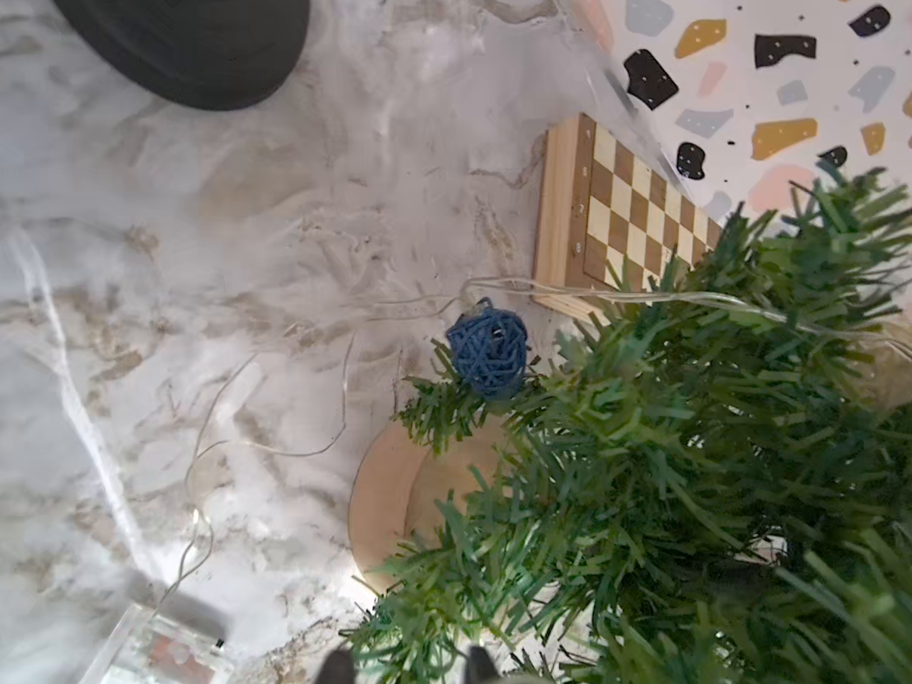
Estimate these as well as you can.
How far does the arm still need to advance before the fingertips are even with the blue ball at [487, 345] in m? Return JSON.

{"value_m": 0.11}

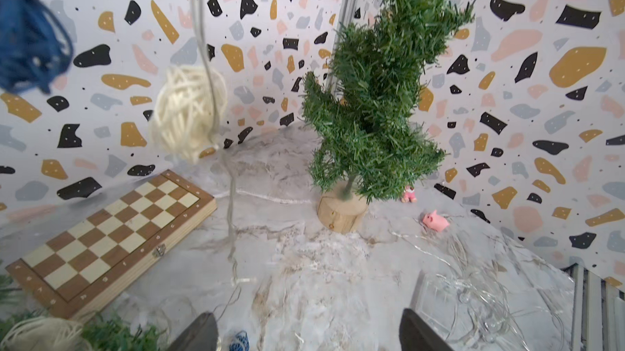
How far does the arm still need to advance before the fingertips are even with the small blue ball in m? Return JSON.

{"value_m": 0.12}

